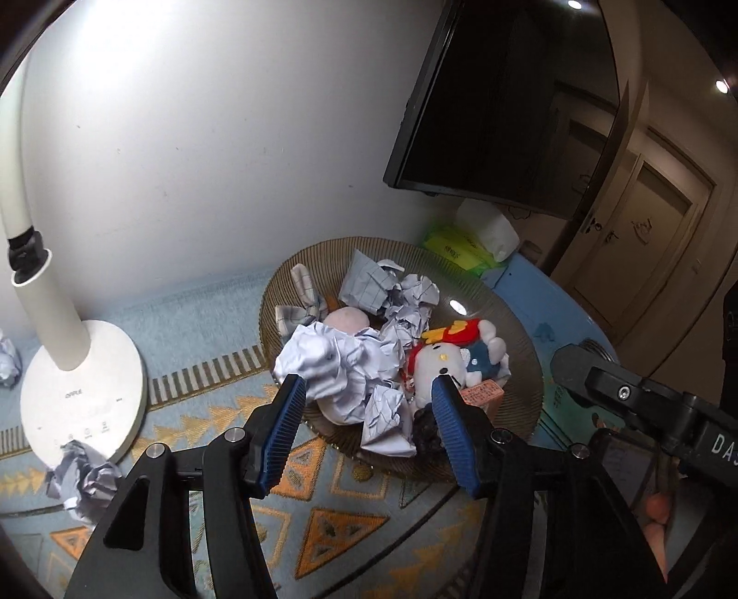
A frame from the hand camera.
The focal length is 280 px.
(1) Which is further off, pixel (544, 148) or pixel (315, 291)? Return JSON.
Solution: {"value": "pixel (544, 148)"}
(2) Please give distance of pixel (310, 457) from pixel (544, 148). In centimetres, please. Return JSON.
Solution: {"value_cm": 51.7}
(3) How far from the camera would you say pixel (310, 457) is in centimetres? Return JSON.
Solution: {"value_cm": 19.8}
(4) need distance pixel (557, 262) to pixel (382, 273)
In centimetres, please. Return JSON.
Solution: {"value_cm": 164.2}
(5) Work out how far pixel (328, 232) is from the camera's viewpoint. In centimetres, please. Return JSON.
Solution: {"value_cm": 35.9}
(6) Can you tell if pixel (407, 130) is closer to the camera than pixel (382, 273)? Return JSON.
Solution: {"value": true}
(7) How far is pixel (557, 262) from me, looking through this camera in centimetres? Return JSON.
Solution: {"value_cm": 142.5}
